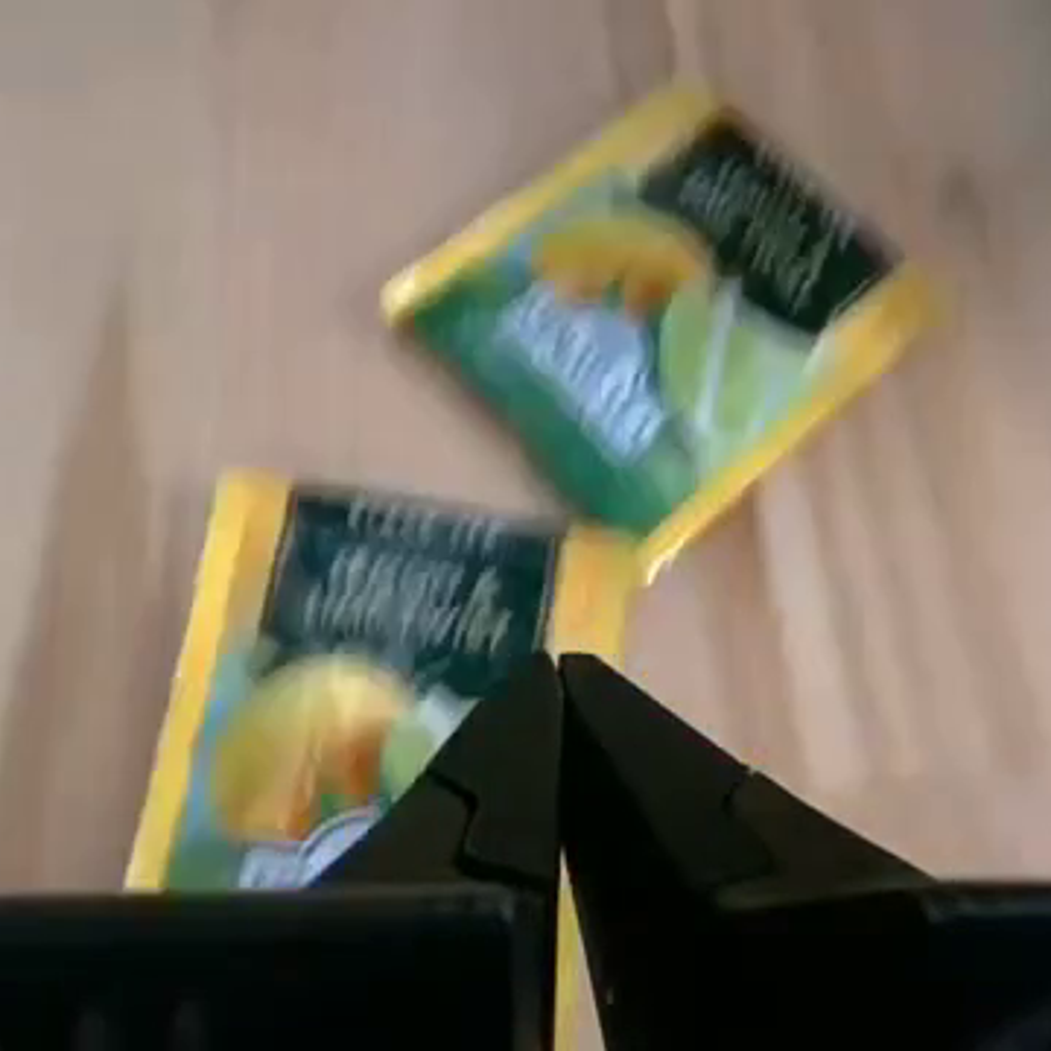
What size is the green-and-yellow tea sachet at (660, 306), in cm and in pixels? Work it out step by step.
Real size ~ 6.4 cm
Edge pixels: (537, 183), (795, 441)
Size in pixels = sqrt((795 - 537)**2 + (441 - 183)**2) = 365 px
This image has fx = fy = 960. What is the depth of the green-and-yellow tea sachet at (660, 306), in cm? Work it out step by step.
Distance from the camera = focal length * real size / size in pixels = 960 * 6.4 / 365 = 16.8 cm
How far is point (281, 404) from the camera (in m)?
0.157
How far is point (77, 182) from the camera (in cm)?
16.8
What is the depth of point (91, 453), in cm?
15.3
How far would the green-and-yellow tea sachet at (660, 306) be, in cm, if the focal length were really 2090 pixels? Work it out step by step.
Distance from the camera = focal length * real size / size in pixels = 2090 * 6.4 / 365 = 36.6 cm
